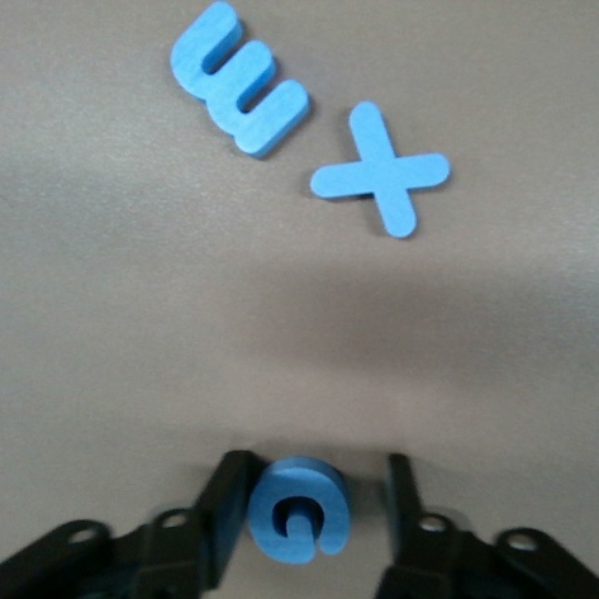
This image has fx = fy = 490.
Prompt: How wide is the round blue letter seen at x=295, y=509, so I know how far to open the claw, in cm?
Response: 3.1 cm

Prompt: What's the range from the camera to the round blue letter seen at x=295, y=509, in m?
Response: 0.150 m

